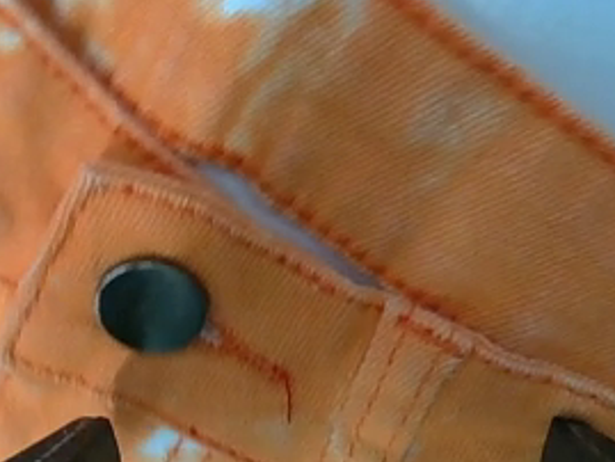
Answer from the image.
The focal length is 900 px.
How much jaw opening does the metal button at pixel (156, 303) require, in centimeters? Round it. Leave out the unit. 2
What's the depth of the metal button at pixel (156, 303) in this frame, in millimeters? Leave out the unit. 141
